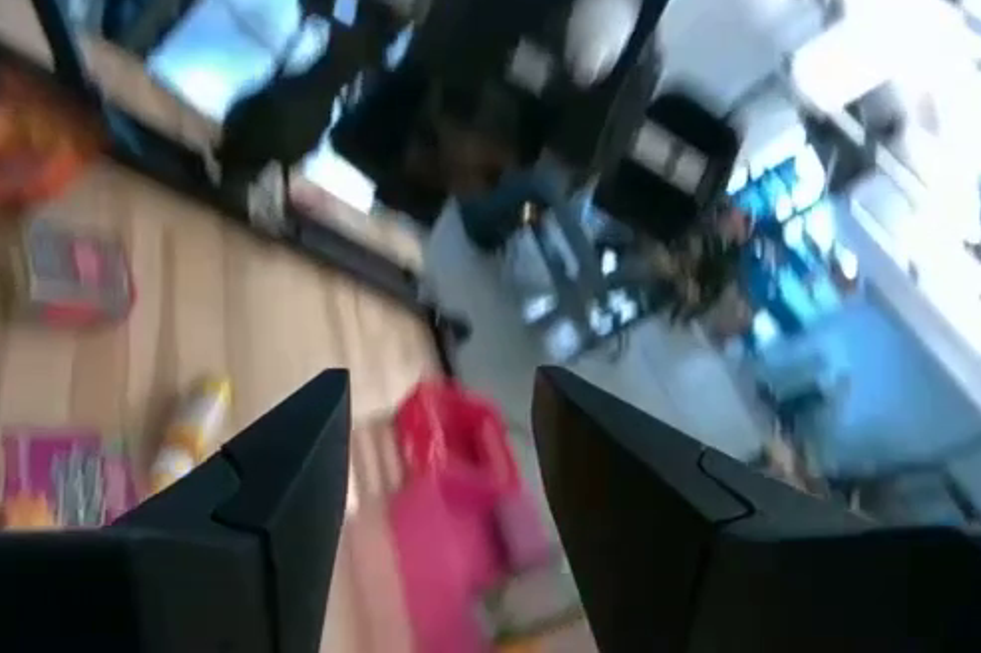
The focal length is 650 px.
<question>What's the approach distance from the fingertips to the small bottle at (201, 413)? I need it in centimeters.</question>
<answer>33.3 cm forward.</answer>
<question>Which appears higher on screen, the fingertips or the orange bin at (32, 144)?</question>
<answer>In the photo, the orange bin at (32, 144) appears higher than the fingertips.</answer>
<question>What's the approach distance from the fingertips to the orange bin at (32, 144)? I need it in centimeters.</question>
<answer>35.7 cm forward.</answer>
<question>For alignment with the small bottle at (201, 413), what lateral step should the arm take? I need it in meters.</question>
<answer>0.158 m left, approximately.</answer>
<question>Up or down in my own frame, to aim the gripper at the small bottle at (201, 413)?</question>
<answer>Shift down.</answer>
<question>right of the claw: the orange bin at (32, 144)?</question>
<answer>Nope</answer>
